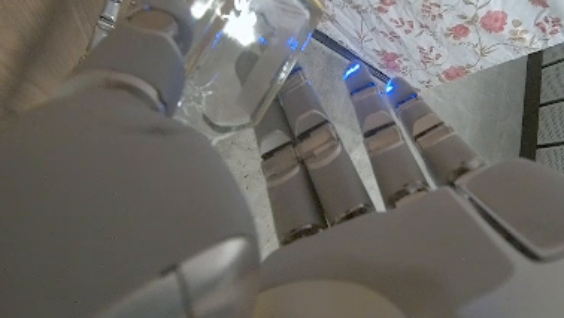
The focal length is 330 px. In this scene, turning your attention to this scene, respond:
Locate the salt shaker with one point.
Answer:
[237, 15]

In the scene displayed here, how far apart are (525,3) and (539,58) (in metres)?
1.086

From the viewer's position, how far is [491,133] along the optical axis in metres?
1.294

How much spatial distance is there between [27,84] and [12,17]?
110mm

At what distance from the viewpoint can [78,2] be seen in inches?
20.25

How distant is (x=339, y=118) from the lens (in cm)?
105.6

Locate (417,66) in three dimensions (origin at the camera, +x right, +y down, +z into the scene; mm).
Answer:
(409, -256, 935)

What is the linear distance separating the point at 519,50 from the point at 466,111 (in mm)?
605

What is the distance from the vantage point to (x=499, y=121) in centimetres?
131.4

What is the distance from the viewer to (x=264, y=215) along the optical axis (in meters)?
0.973

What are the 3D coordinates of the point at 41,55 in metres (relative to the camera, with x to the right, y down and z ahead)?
(-0.298, -0.124, 0.490)

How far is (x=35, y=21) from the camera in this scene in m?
0.438

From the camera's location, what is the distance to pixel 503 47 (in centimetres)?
70.0

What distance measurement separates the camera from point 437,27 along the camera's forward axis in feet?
2.415
